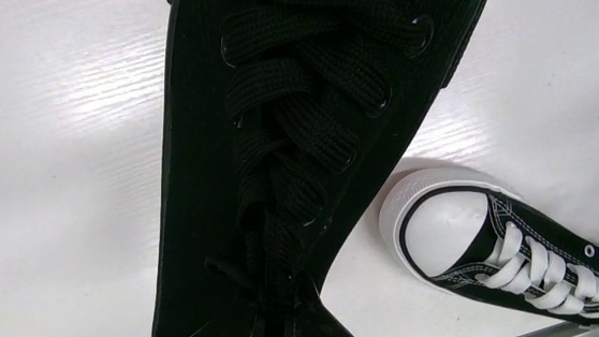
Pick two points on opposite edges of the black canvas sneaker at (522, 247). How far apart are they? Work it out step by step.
Actual size ≈ 7.3 cm
Edges: (502, 305), (536, 210)
Size in the image = √((536 − 502)² + (305 − 210)²) = 101 px
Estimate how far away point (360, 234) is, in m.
0.32
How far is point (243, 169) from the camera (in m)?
0.13
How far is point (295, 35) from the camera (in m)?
0.11
